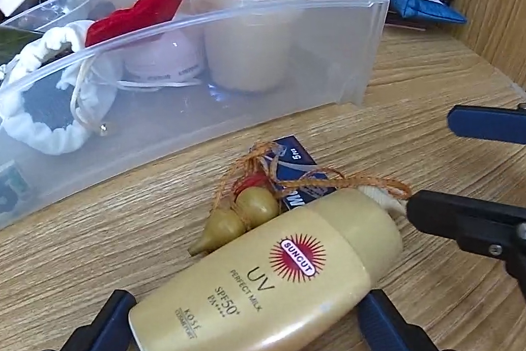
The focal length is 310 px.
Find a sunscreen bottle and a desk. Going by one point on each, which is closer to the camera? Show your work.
Sunscreen bottle: at (269, 293), depth ≈ 9.5 cm
Desk: at (45, 267), depth ≈ 12.6 cm
Depths: 9.5 < 12.6
Closer: sunscreen bottle
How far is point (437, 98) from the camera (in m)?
0.21
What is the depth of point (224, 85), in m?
0.14
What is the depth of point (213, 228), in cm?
12.5
